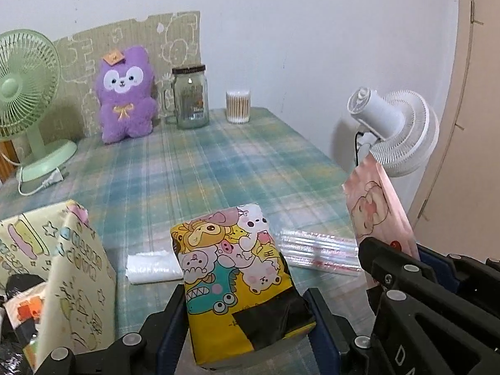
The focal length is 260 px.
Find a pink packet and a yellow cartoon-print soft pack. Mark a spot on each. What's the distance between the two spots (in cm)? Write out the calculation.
Pink packet: at (378, 214), depth ≈ 12.9 cm
Yellow cartoon-print soft pack: at (234, 268), depth ≈ 10.9 cm
Gap in the image plane ≈ 8.2 cm
Depth gap = 12.9 − 10.9 = 2.0 cm
Total distance = √(gap in the image plane² + depth gap²) = √(8.2² + 2.0²) = 8.4 cm
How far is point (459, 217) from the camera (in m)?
0.879
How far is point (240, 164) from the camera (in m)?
0.400
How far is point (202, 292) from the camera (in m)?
0.100
